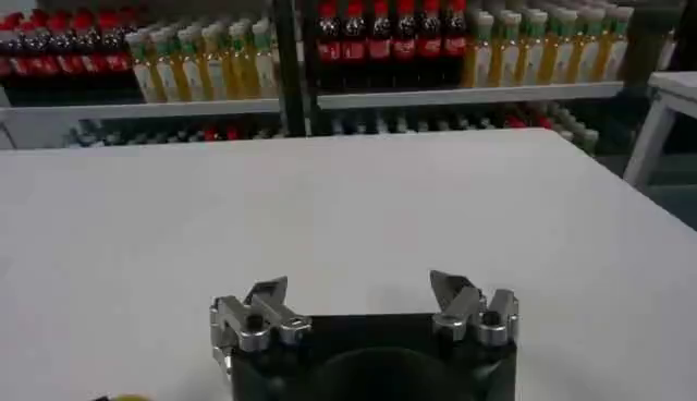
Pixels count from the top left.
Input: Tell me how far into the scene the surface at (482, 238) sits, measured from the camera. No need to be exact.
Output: 37 cm
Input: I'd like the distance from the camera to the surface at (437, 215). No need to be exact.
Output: 41 cm
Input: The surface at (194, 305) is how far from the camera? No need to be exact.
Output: 31 cm
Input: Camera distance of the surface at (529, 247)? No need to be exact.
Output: 35 cm
